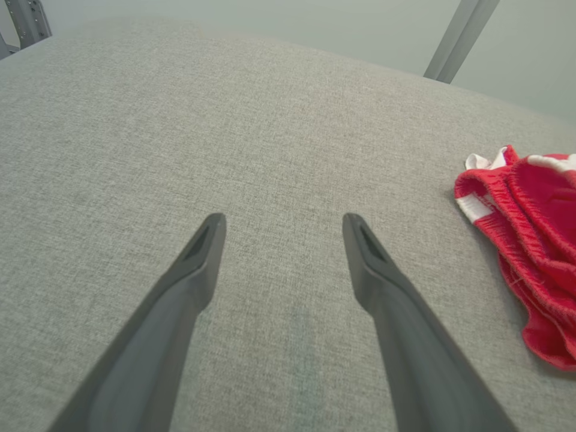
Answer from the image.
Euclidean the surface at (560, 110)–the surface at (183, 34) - 30.7 inches.
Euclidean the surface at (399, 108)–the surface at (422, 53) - 17.7 inches.
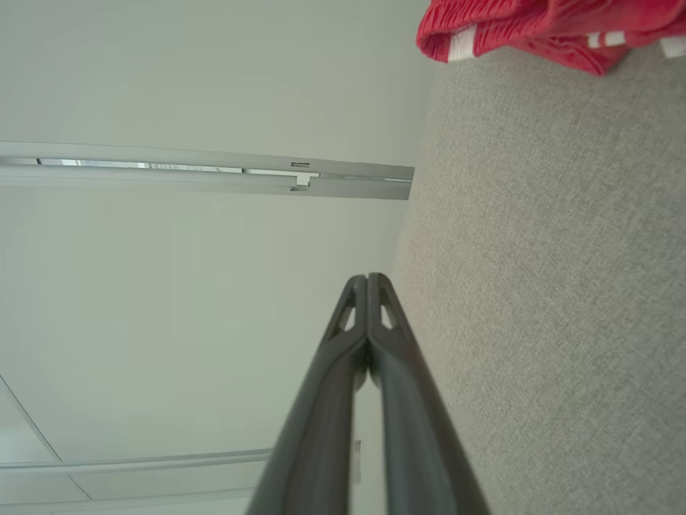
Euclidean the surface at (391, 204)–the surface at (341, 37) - 11.9 inches.
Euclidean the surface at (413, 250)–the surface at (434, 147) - 4.2 inches.
